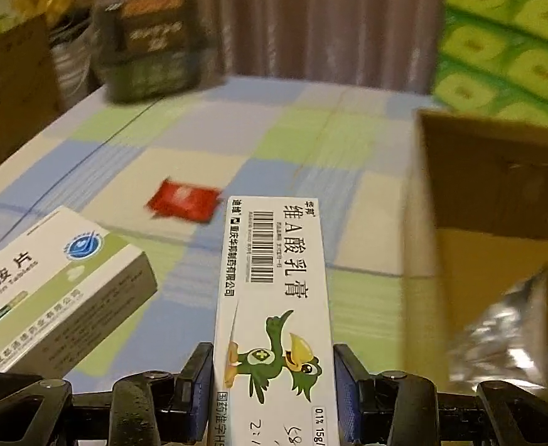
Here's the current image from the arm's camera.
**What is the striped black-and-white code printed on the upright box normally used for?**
Scanning to identify the product

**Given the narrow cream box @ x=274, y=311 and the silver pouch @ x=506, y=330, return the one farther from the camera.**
the silver pouch

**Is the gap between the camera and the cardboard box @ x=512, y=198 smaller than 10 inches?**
no

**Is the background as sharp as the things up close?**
No, the background is noticeably blurrier than the box held up close.

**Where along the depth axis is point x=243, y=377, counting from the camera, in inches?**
around 5.0 inches

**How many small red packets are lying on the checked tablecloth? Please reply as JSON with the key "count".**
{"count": 1}

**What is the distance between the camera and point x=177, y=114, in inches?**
around 27.9 inches

